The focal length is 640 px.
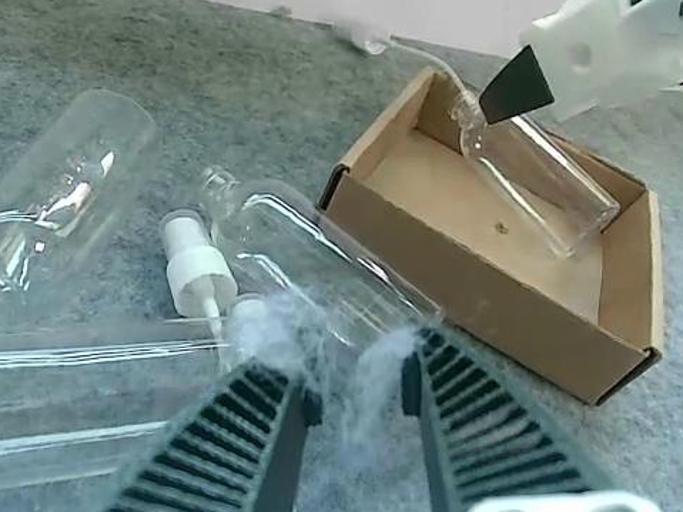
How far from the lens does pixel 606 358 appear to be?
0.876 ft

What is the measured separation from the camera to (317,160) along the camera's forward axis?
34.7 cm

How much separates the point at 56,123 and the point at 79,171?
0.034 m

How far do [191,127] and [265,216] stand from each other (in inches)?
2.79

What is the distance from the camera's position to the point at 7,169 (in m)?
0.265

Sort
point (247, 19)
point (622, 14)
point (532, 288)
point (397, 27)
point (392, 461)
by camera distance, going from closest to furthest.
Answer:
point (622, 14) → point (392, 461) → point (532, 288) → point (247, 19) → point (397, 27)

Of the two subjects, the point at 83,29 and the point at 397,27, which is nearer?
the point at 83,29

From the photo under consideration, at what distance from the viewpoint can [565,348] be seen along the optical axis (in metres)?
0.272

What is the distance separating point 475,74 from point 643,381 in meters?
0.291

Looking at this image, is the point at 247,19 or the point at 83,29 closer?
the point at 83,29

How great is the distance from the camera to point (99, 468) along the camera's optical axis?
7.59 inches

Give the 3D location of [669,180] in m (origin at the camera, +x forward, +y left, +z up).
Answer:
(0.500, -0.258, 0.059)

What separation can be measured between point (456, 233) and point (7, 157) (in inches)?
8.46

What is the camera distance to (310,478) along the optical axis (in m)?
0.214

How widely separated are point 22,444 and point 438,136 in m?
0.295

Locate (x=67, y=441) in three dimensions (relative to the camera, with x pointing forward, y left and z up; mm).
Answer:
(196, 81, -55)

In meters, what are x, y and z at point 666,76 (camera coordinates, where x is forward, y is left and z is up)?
(0.208, -0.107, 0.059)

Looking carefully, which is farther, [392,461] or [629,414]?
[629,414]

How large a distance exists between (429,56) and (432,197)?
0.190 metres

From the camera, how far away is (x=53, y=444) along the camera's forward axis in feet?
0.635

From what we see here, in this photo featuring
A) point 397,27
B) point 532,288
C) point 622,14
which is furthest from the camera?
point 397,27

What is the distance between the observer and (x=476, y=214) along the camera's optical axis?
14.32 inches

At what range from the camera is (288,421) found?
11.5 cm
